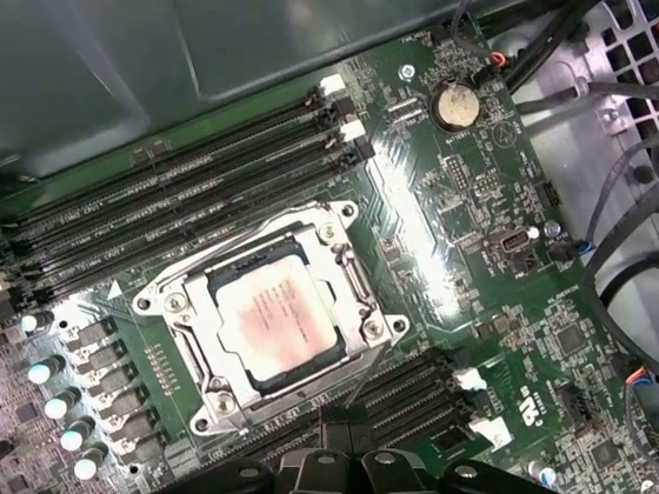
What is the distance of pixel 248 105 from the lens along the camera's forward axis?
19.9 centimetres

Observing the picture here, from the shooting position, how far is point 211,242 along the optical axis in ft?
0.640

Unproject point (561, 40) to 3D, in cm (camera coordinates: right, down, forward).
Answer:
(11.7, -10.4, 23.4)

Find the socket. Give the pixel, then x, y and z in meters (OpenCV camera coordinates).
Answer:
[210, 389], at (-0.050, 0.059, 0.193)

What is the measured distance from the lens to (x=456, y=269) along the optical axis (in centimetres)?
21.5

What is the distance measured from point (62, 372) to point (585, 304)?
236mm

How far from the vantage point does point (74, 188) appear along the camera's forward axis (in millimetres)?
185

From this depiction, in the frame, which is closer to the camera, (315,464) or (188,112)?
(315,464)

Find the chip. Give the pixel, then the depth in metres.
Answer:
[273,316], 0.192 metres

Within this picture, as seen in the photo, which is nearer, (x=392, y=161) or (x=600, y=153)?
(x=392, y=161)

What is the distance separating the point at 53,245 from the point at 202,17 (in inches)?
4.41

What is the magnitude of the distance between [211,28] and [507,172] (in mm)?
149

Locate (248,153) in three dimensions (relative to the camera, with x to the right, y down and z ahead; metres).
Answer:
(-0.034, -0.039, 0.195)

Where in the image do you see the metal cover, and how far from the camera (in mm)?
[351,273], 200 mm

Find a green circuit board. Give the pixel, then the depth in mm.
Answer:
(481,207), 218 mm

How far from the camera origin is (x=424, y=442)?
0.200 m

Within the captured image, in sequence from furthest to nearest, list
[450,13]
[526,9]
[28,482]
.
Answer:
[526,9]
[450,13]
[28,482]

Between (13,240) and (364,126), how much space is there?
0.151m

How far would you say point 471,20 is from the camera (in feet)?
0.717

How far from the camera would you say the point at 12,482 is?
18.0 centimetres

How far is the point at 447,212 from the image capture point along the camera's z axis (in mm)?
215
